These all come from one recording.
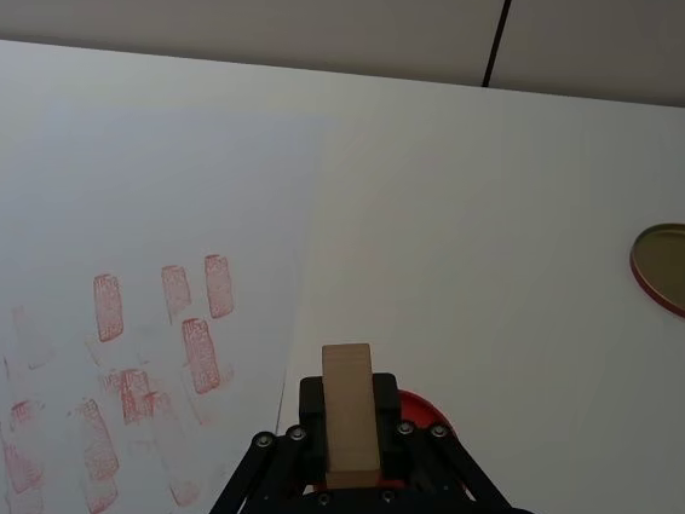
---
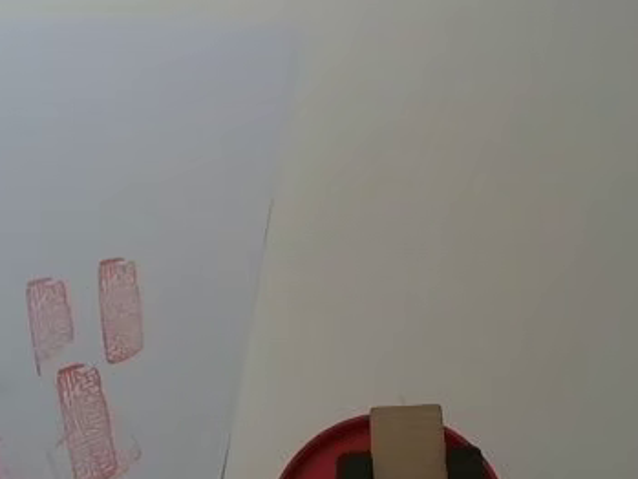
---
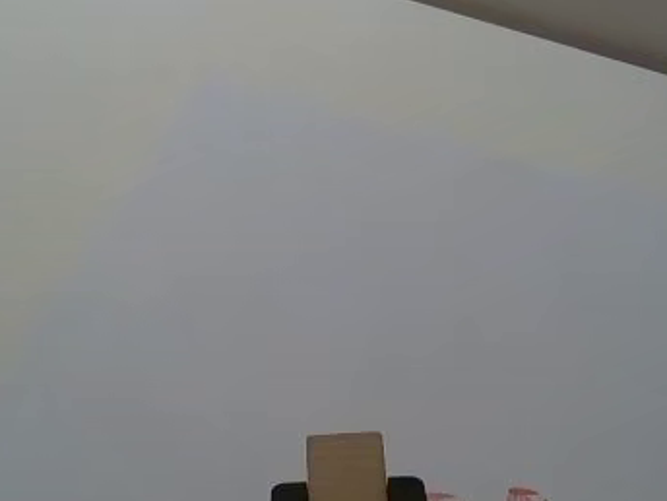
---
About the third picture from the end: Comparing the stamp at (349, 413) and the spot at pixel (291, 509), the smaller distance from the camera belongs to the spot at pixel (291, 509).
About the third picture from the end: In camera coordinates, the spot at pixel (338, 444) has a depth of 15 centimeters.
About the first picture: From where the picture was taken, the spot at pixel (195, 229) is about 28 centimeters away.
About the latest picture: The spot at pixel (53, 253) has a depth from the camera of 25 centimeters.
